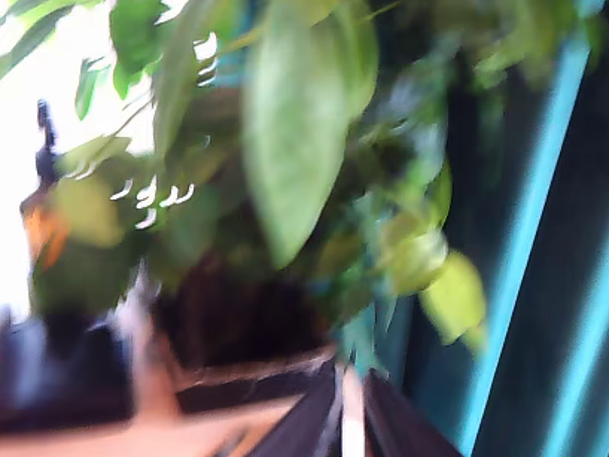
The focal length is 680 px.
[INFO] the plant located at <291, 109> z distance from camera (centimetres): 21
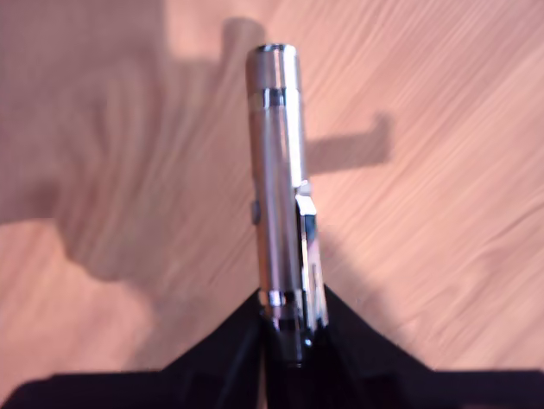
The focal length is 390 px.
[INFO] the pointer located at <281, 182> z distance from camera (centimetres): 10
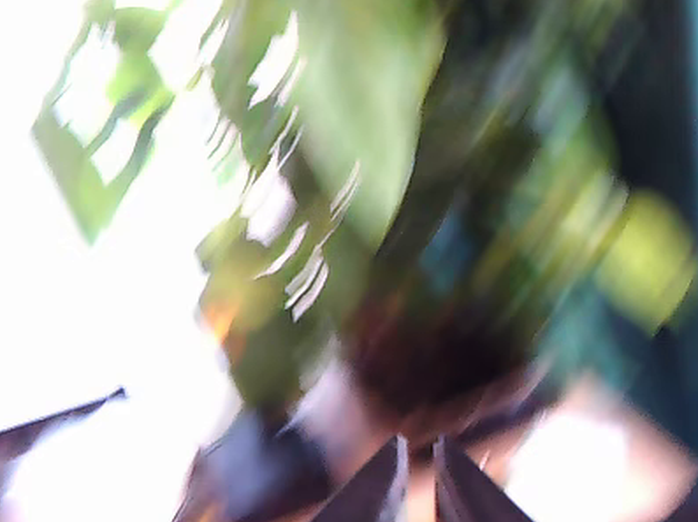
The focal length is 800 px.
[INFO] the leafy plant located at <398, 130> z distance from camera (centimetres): 27
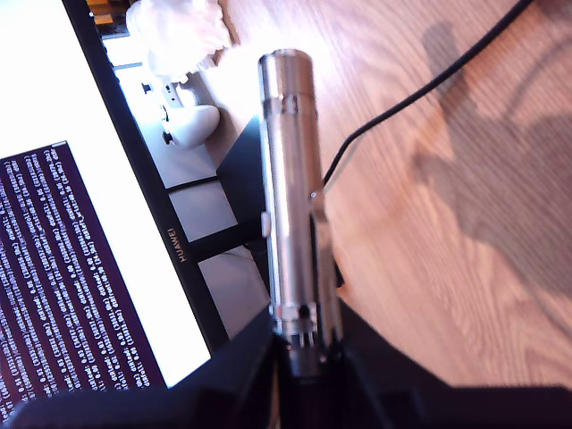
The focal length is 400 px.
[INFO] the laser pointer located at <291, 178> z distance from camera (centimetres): 10
